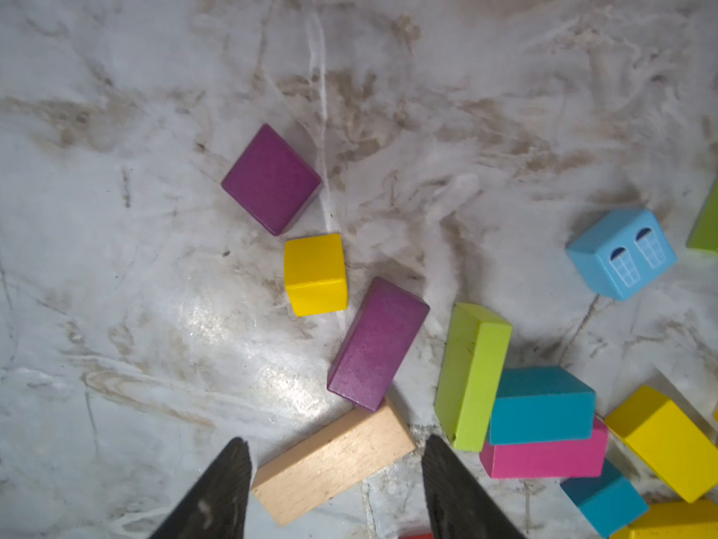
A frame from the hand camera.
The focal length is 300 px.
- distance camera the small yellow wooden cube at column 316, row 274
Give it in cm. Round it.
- It's about 14 centimeters away.
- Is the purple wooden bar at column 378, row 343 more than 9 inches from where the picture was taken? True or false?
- False.
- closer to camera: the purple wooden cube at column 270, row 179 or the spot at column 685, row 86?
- the purple wooden cube at column 270, row 179
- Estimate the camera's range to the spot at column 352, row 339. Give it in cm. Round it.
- The camera is 15 centimeters from the spot at column 352, row 339.
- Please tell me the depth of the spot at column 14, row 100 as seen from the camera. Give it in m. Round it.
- Looks like 0.13 meters.
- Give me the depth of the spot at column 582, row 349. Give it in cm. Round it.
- It's roughly 17 centimeters from the lens.
